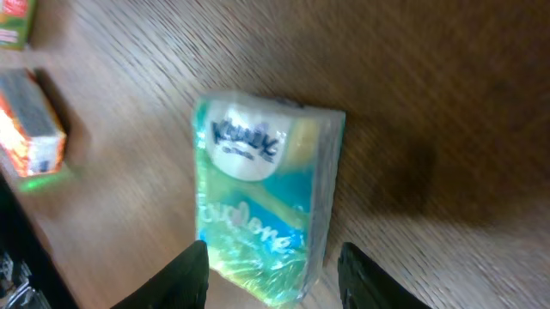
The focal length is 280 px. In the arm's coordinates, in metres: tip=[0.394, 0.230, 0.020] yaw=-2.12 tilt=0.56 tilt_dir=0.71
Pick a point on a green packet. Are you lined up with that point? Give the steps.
Green packet: at (21, 25)
Going straight down, the gripper lands at: (274, 252)
Gap right in the picture ≈ -0.231 m
Gap up in the picture ≈ 0.096 m
Picture right, in the arm's axes = (cos(yaw), sin(yaw)) = (cos(-2.12), sin(-2.12)) = (-0.522, -0.853)
Picture up, in the arm's axes = (-sin(yaw), cos(yaw)) = (0.853, -0.522)
Move = gap right × picture right + gap up × picture up = -0.231 × (-0.522, -0.853) + 0.096 × (0.853, -0.522) = (0.202, 0.147) m
Target = tip + move = (0.394, 0.230) + (0.202, 0.147) = (0.596, 0.377) m
Length of the move = √(0.202² + 0.147²) = 0.250 m
Lined up (within 0.02 m)? 0.250 ≥ 0.02, so no
